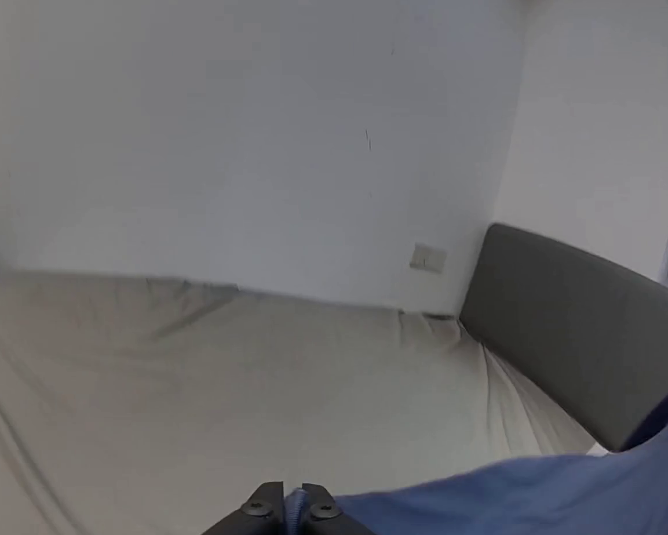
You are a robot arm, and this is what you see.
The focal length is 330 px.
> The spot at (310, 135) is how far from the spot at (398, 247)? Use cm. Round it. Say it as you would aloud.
fifty-seven centimetres
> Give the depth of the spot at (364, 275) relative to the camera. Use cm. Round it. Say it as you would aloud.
one hundred thirty-six centimetres
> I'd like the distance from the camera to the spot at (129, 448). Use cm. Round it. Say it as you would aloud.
thirty-nine centimetres
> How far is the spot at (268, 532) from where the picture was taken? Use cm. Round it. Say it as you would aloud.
six centimetres
